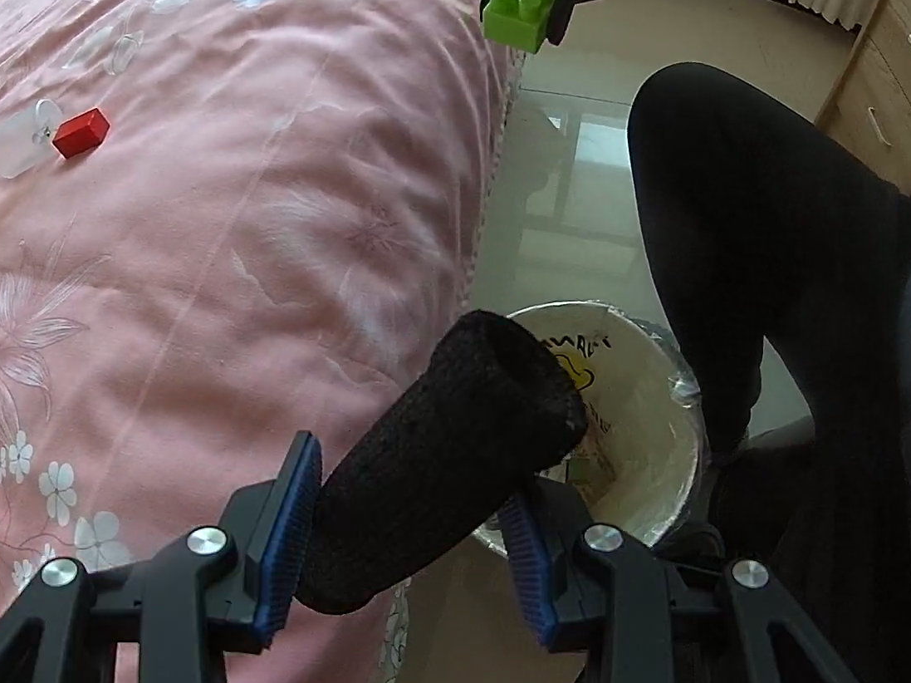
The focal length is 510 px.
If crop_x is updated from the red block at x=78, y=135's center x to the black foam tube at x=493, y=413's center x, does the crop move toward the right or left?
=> right
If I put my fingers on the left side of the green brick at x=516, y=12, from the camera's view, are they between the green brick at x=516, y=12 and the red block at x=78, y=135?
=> yes
